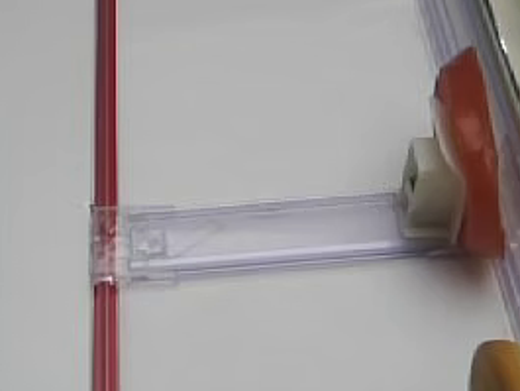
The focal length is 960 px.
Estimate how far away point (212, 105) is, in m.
0.458
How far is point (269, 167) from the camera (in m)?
0.434
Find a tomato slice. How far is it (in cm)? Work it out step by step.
Location: (464, 120)
Edge pixels: (453, 60), (485, 256)
Size in the image = √((485 - 453)² + (256 - 60)²) = 199 px
True size ≈ 7.9 cm
Distance from the camera = focal length × true size / size in the image = 960 × 7.9 / 199 = 38.1 cm
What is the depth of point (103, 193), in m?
0.431
